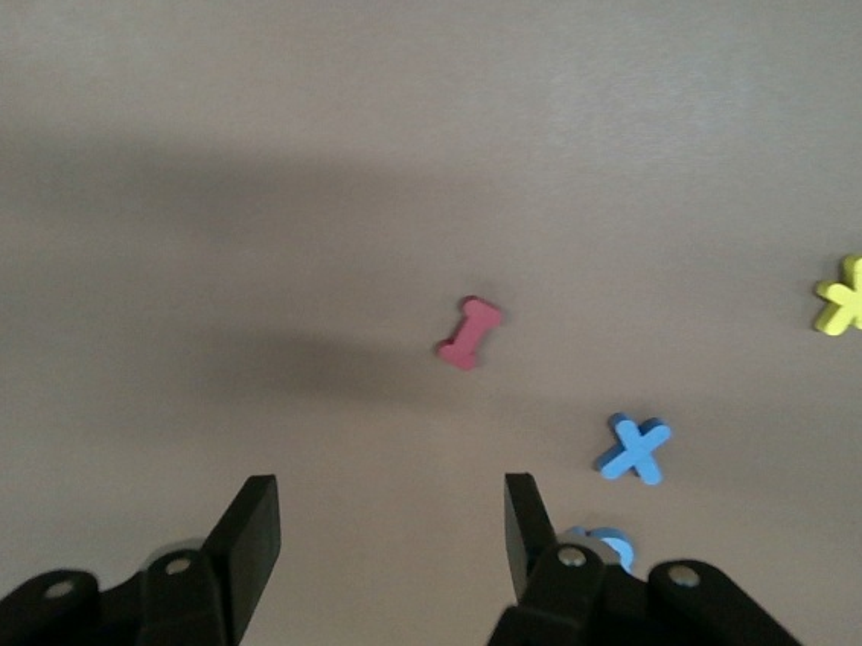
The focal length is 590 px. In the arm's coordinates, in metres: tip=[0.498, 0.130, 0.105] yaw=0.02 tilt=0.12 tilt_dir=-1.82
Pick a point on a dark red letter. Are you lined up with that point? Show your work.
Dark red letter: at (466, 332)
Going straight down, the gripper lands at: (410, 358)
Gap right in the picture ≈ 0.025 m
Gap up in the picture ≈ 0.014 m
Picture right, in the arm's axes = (cos(yaw), sin(yaw)) = (cos(0.02), sin(0.02)) = (1.000, 0.020)
Picture up, in the arm's axes = (-sin(yaw), cos(yaw)) = (-0.020, 1.000)
Move = gap right * picture right + gap up * picture up = 0.025 * (1.000, 0.020) + 0.014 * (-0.020, 1.000) = (0.025, 0.015) m
Target = tip + move = (0.498, 0.130) + (0.025, 0.015) = (0.523, 0.145) m
Length of the move = sqrt(0.025^2 + 0.015^2) = 0.029 m
Lined up (within 0.02 m)? 0.029 >= 0.02, so no
